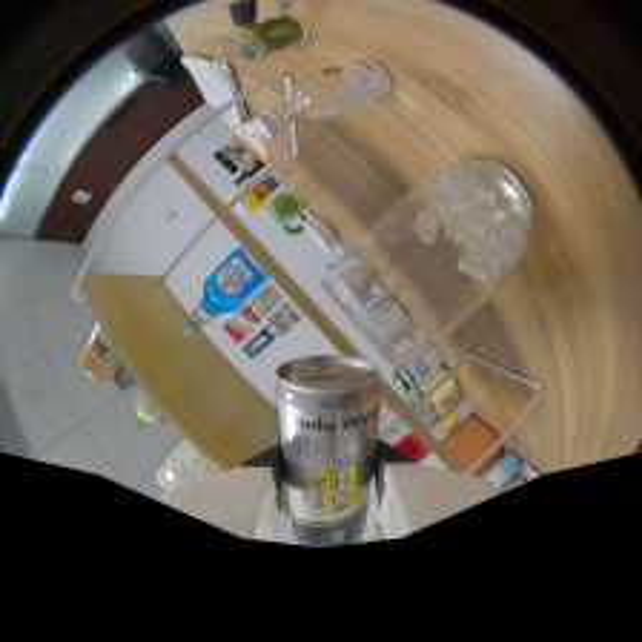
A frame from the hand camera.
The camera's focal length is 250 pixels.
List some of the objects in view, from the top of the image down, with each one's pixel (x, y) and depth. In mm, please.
1. clear plastic bottle: [445, 247], 90 mm
2. blue bottle: [239, 276], 196 mm
3. brown box: [474, 437], 604 mm
4. clear plastic bottle: [184, 462], 220 mm

